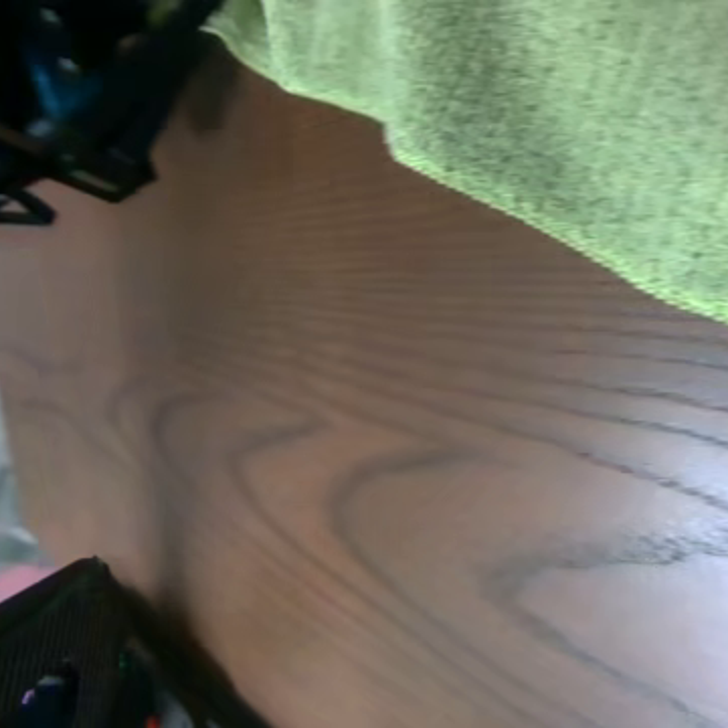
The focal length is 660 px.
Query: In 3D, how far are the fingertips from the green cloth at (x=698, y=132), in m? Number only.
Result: 0.120
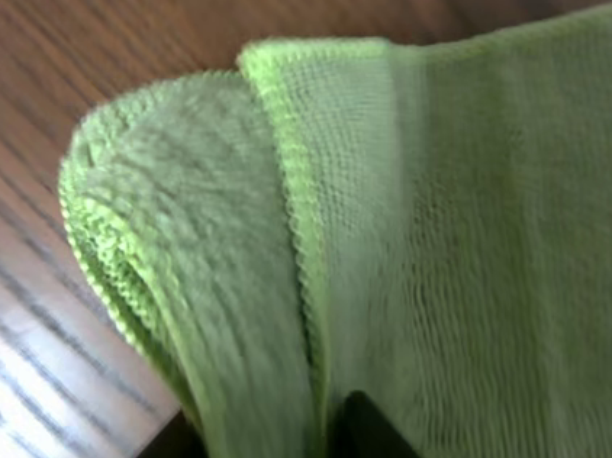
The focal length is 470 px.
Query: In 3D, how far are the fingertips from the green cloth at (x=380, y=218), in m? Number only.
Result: 0.060
